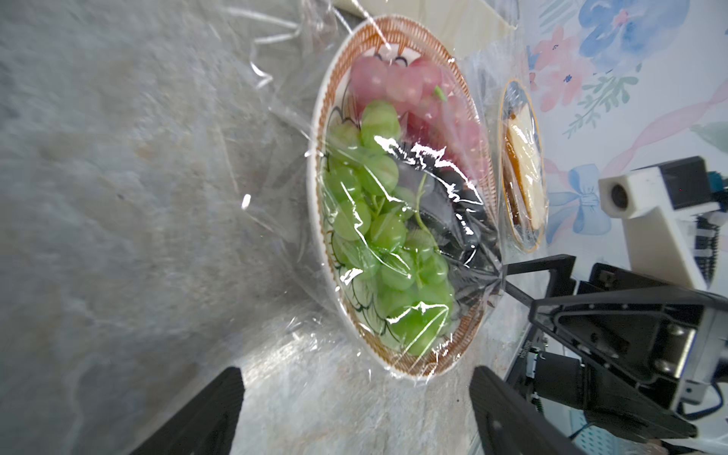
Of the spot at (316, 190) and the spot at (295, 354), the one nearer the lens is the spot at (316, 190).
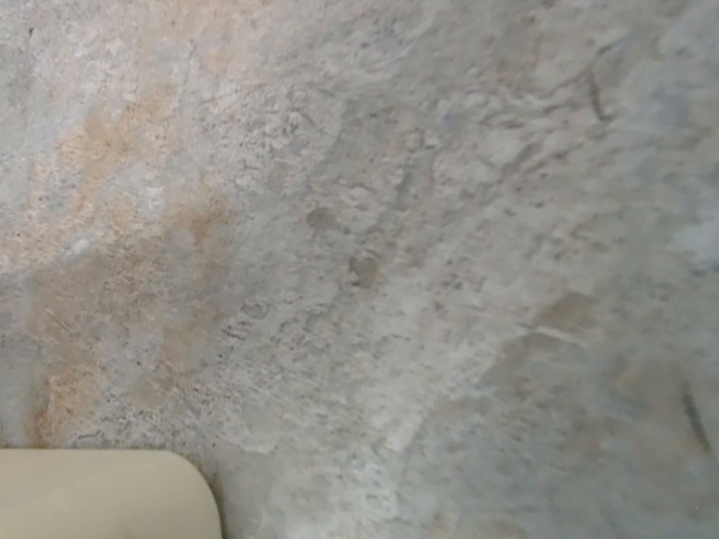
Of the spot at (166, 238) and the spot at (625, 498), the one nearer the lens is the spot at (625, 498).
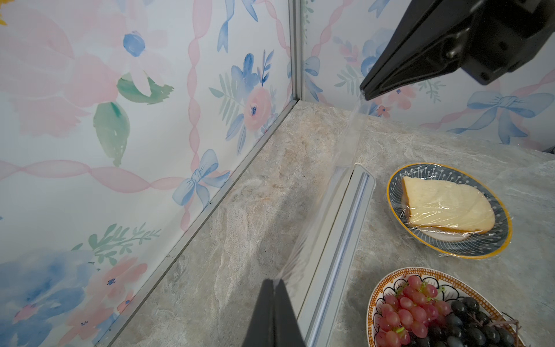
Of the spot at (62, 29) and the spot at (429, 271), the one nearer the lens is the spot at (62, 29).
